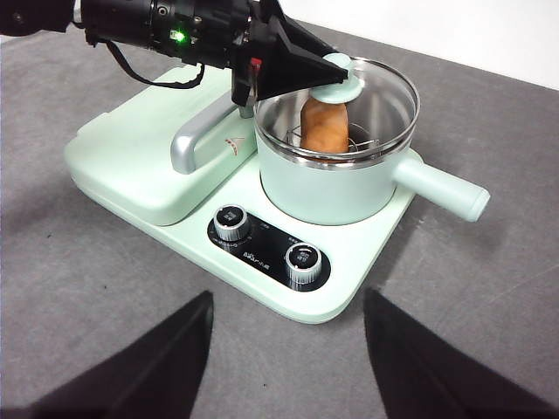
Tell me the distance between the orange-brown potato near (324,126) and the surface at (298,68). I need it in m. Answer: 0.061
Tell me the distance between the surface at (211,37) and the surface at (287,114). I need it in m. Answer: 0.133
Tell me the distance between the surface at (500,331) and the surface at (76,343). I need it in m. Answer: 0.411
Tell me the distance between the surface at (19,368) and the surface at (20,120). I need it in m. Answer: 0.408
